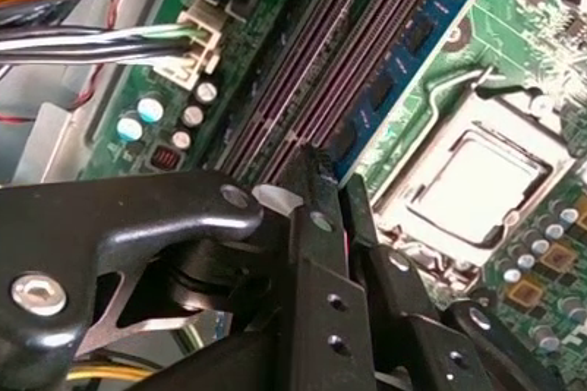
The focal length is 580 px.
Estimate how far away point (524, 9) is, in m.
0.17
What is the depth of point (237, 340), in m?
0.09
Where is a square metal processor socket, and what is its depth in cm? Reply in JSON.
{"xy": [492, 163], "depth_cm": 19.2}
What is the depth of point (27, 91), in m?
0.20
